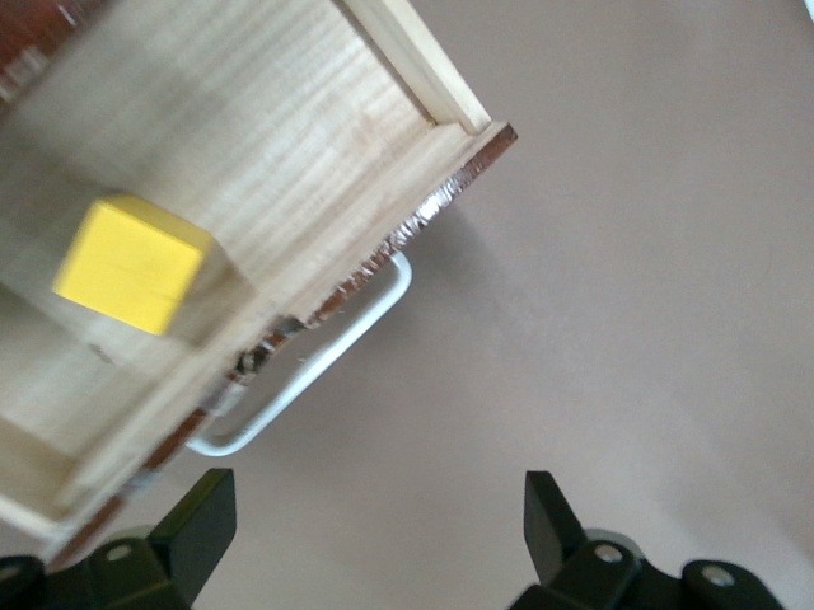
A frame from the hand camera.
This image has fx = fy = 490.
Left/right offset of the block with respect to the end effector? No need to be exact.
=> 12cm to the left.
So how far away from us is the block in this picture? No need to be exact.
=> 23cm.
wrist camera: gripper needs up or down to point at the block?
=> Up.
